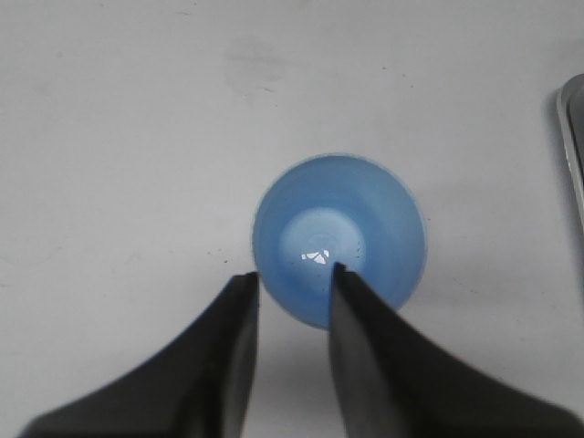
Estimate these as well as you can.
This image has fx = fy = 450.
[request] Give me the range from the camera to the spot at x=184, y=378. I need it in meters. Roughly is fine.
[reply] 0.07 meters
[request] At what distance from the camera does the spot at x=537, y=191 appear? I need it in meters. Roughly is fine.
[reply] 0.28 meters
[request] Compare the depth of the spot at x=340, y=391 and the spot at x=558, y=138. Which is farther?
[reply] the spot at x=558, y=138
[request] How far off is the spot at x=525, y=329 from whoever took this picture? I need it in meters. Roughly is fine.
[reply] 0.27 meters
